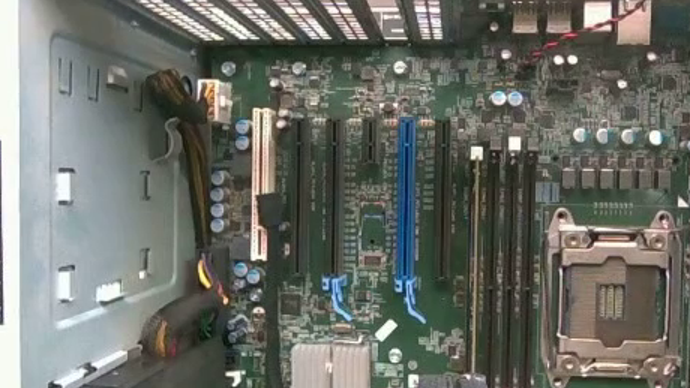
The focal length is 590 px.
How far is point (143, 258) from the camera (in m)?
0.288
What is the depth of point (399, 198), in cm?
33.0
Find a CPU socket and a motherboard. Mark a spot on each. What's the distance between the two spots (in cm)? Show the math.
CPU socket: pixel (611, 279), depth ≈ 32.9 cm
Motherboard: pixel (546, 225), depth ≈ 33.2 cm
Gap in the image plane ≈ 4.6 cm
Depth gap = 33.2 - 32.9 = 0.3 cm
Distance = √(gap in the image plane² + depth gap²) = √(4.6² + 0.3²) = 4.6 cm
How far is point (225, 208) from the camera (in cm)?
34.2
